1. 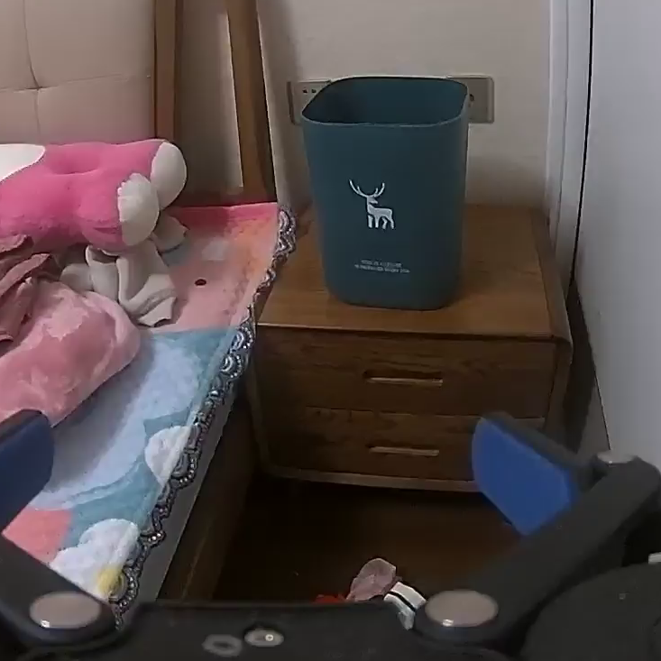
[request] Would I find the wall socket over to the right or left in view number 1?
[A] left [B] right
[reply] [B]
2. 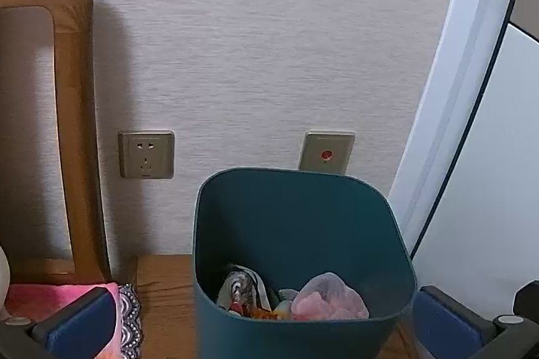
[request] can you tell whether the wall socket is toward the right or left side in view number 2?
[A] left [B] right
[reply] [A]
